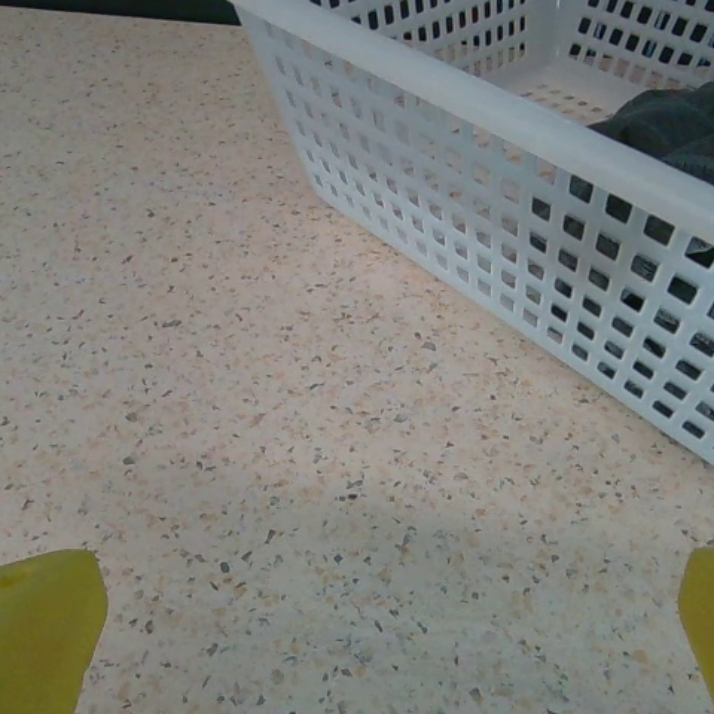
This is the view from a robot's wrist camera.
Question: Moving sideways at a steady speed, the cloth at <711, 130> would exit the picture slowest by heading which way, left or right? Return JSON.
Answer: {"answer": "left"}

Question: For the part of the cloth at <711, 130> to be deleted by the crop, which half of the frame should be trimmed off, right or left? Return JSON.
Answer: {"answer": "right"}

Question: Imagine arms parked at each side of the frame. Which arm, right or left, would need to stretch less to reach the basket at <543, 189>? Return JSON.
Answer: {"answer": "right"}

